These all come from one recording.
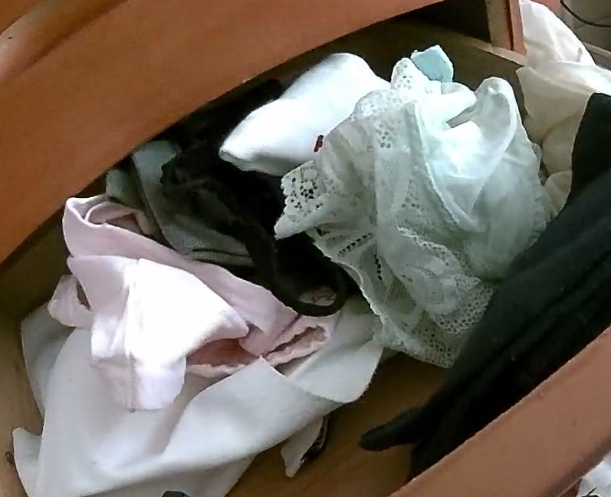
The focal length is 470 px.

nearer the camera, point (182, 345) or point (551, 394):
Point (551, 394)
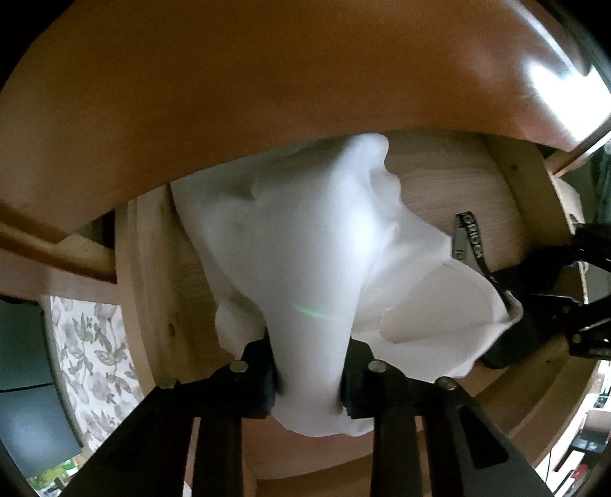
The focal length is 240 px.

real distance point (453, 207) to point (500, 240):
62 mm
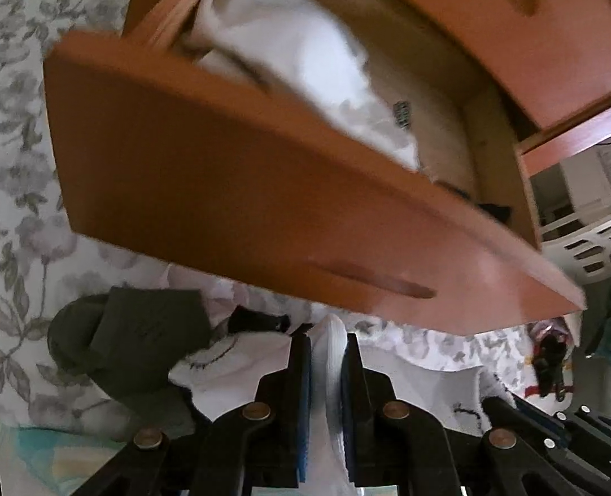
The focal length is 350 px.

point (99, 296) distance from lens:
280 mm
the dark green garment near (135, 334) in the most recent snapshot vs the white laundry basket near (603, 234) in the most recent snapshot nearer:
The dark green garment
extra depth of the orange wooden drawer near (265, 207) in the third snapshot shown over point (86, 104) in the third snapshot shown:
54 mm
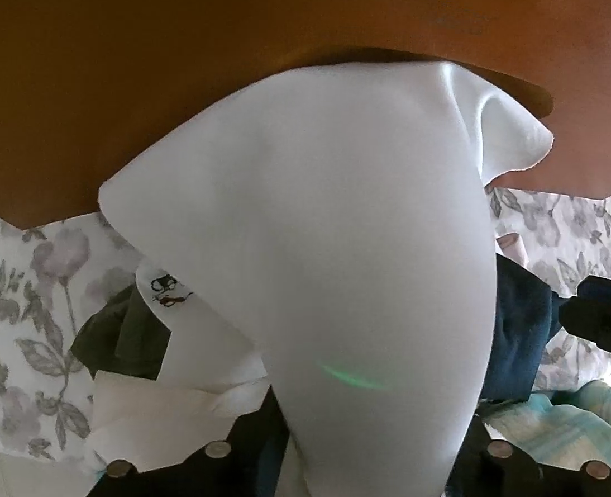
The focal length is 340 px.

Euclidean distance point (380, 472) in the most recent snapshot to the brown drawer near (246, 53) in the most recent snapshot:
117 mm
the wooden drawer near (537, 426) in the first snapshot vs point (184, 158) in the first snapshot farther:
Point (184, 158) in the first snapshot
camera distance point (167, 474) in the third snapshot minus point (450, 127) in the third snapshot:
-317 mm
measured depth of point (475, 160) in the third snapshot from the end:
172 mm
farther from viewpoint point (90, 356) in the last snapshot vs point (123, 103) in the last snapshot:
Point (90, 356) in the last snapshot
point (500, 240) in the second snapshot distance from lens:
160 mm
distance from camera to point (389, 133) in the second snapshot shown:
172 mm
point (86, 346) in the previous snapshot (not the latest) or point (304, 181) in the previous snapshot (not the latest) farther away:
Point (86, 346) in the previous snapshot (not the latest)
